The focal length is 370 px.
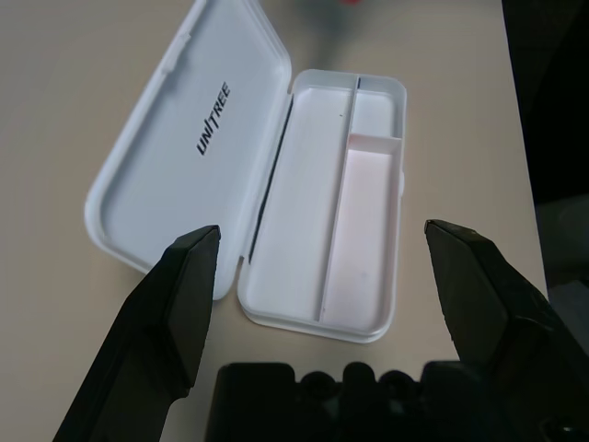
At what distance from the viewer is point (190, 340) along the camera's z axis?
0.089 m

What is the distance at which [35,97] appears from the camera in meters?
0.289

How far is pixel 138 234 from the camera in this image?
0.501 ft

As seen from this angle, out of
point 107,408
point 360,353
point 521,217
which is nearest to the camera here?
point 107,408

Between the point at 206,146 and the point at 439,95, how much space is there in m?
0.201

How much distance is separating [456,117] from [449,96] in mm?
24

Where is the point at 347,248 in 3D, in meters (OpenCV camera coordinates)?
(0.031, 0.015, 0.220)

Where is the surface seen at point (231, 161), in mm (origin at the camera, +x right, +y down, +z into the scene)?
(-38, -36, 216)

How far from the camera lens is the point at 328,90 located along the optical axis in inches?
11.36

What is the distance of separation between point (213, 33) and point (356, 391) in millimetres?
210

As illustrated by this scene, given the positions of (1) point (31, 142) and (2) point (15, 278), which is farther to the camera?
(1) point (31, 142)

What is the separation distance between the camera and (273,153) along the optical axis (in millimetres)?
248

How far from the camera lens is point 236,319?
0.659 feet

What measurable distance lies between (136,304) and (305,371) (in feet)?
0.420

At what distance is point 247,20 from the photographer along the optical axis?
0.242m

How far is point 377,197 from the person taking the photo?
239 mm

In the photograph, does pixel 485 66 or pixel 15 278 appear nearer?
pixel 15 278

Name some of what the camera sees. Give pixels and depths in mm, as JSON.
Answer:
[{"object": "tray", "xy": [331, 230], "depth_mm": 226}]
